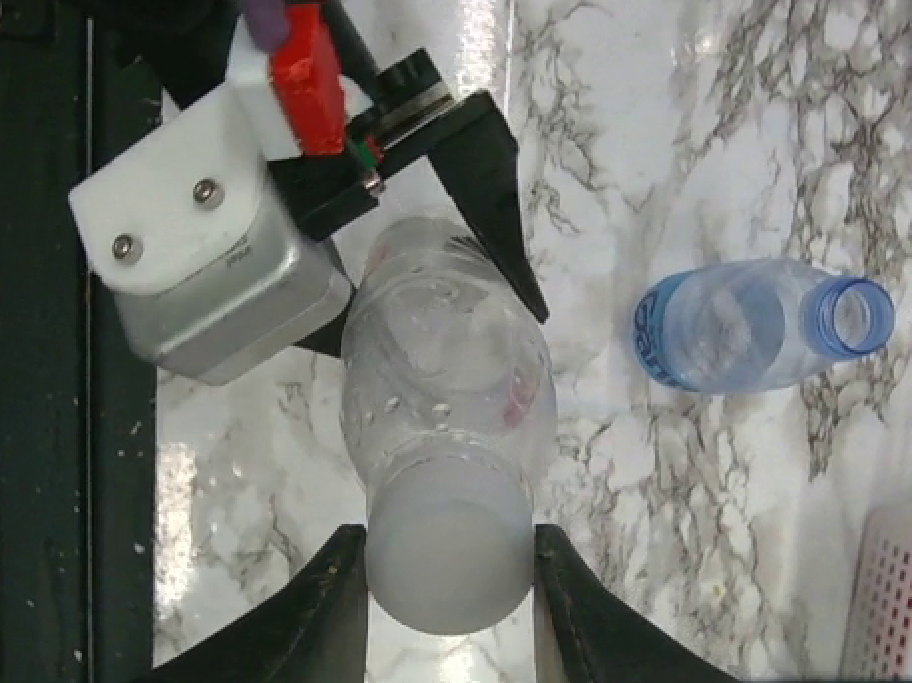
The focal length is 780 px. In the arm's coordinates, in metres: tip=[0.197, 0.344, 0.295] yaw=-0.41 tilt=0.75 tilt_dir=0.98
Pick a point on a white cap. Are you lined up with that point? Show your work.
White cap: pixel (451, 522)
Where the gripper would land if lowered vertically: (453, 541)
Offset right in the image ~ -0.001 m
Offset up in the image ~ 0.006 m
Image right, in the arm's axes = (cos(yaw), sin(yaw)) = (cos(-0.41), sin(-0.41)) = (0.917, -0.399)
Image up, in the arm's axes = (-sin(yaw), cos(yaw)) = (0.399, 0.917)
Move = offset right * image right + offset up * image up = -0.001 * (0.917, -0.399) + 0.006 * (0.399, 0.917) = (0.001, 0.006) m
Goal = tip + move = (0.197, 0.344) + (0.001, 0.006) = (0.198, 0.350) m
Length of the move = sqrt(0.001**2 + 0.006**2) = 0.006 m
Lined up (within 0.02 m)? 0.006 < 0.02, so yes
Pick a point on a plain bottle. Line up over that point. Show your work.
Plain bottle: pixel (447, 393)
Where the gripper would land if lowered vertically: (453, 541)
Offset right in the image ~ 0.003 m
Offset up in the image ~ 0.025 m
Image right, in the arm's axes = (cos(yaw), sin(yaw)) = (cos(-0.41), sin(-0.41)) = (0.917, -0.399)
Image up, in the arm's axes = (-sin(yaw), cos(yaw)) = (0.399, 0.917)
Move = offset right * image right + offset up * image up = 0.003 * (0.917, -0.399) + 0.025 * (0.399, 0.917) = (0.013, 0.022) m
Goal = tip + move = (0.197, 0.344) + (0.013, 0.022) = (0.210, 0.366) m
Length of the move = sqrt(0.013**2 + 0.022**2) = 0.026 m
Lined up already (within 0.02 m)? 0.026 >= 0.02, so no
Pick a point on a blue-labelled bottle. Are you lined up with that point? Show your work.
Blue-labelled bottle: pixel (765, 323)
Where the gripper would land if lowered vertically: (453, 541)
Offset right in the image ~ 0.147 m
Offset up in the image ~ 0.041 m
Image right, in the arm's axes = (cos(yaw), sin(yaw)) = (cos(-0.41), sin(-0.41)) = (0.917, -0.399)
Image up, in the arm's axes = (-sin(yaw), cos(yaw)) = (0.399, 0.917)
Move = offset right * image right + offset up * image up = 0.147 * (0.917, -0.399) + 0.041 * (0.399, 0.917) = (0.151, -0.021) m
Goal = tip + move = (0.197, 0.344) + (0.151, -0.021) = (0.348, 0.323) m
Length of the move = sqrt(0.151**2 + (-0.021)**2) = 0.152 m
Lined up (within 0.02 m)? 0.152 >= 0.02, so no
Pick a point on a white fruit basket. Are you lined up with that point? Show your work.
White fruit basket: pixel (911, 538)
Where the gripper would land if lowered vertically: (453, 541)
Offset right in the image ~ 0.273 m
Offset up in the image ~ -0.073 m
Image right, in the arm's axes = (cos(yaw), sin(yaw)) = (cos(-0.41), sin(-0.41)) = (0.917, -0.399)
Image up, in the arm's axes = (-sin(yaw), cos(yaw)) = (0.399, 0.917)
Move = offset right * image right + offset up * image up = 0.273 * (0.917, -0.399) + (-0.073) * (0.399, 0.917) = (0.221, -0.176) m
Goal = tip + move = (0.197, 0.344) + (0.221, -0.176) = (0.418, 0.168) m
Length of the move = sqrt(0.221**2 + (-0.176)**2) = 0.283 m
Lined up (within 0.02 m)? 0.283 >= 0.02, so no
